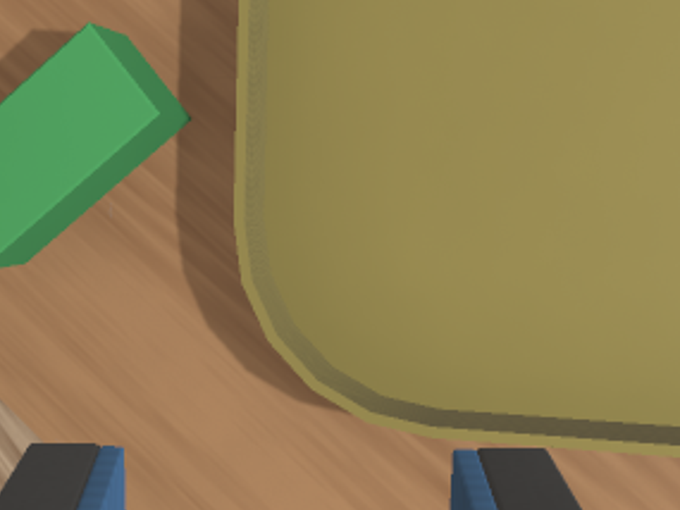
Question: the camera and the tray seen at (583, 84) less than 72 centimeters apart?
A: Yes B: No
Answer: A

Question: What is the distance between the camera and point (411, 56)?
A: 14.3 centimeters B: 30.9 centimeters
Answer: B

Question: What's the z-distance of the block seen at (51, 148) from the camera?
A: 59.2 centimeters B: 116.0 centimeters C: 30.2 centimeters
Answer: C

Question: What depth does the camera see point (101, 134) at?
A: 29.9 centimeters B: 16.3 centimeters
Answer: A

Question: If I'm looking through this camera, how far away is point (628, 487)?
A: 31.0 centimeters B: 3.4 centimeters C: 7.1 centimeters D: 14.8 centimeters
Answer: A

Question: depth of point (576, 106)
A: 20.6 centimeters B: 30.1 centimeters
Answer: B

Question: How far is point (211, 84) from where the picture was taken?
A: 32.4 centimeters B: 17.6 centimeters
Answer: A

